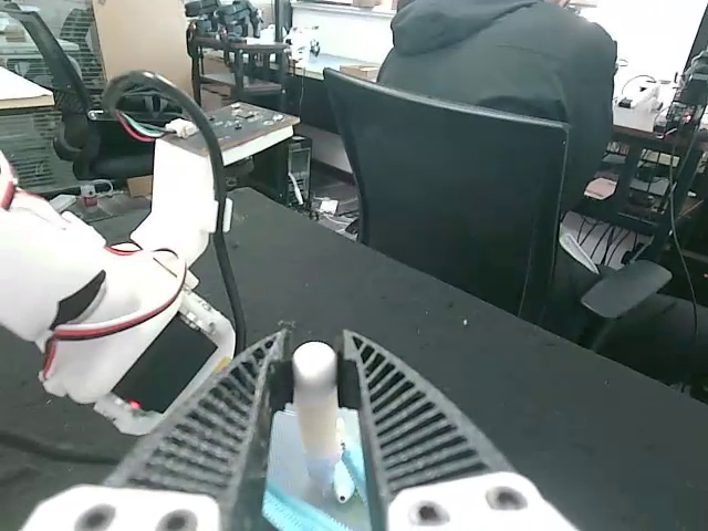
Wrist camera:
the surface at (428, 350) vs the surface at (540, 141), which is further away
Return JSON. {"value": "surface at (540, 141)"}
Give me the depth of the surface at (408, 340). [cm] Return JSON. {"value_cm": 44.6}
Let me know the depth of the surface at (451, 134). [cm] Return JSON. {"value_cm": 62.9}
